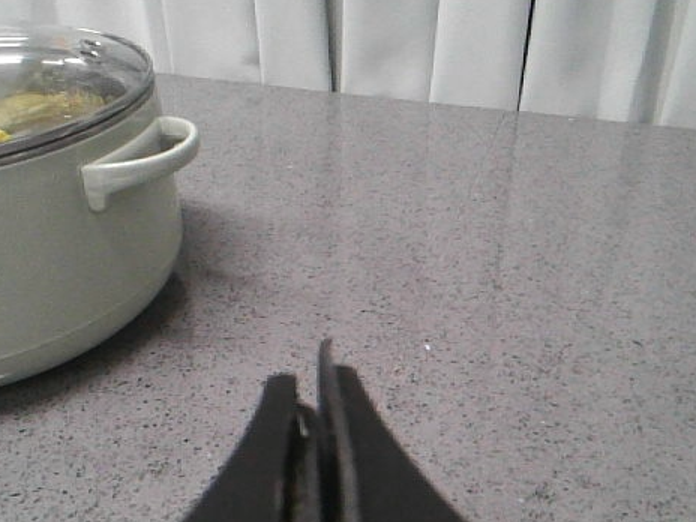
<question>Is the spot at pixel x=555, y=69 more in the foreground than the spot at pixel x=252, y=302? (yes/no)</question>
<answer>no</answer>
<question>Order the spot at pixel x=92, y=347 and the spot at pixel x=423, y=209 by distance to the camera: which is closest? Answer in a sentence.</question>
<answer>That would be the spot at pixel x=92, y=347.</answer>
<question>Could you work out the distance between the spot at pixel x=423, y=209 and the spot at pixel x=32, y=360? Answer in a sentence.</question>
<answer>I get 0.311 m.</answer>
